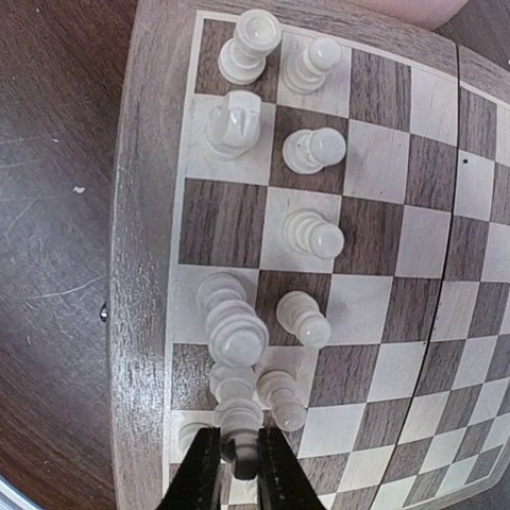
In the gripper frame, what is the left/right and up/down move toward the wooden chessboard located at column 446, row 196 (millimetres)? Right 93 millimetres; up 53 millimetres.
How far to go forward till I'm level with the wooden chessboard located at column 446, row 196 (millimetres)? 77 millimetres.
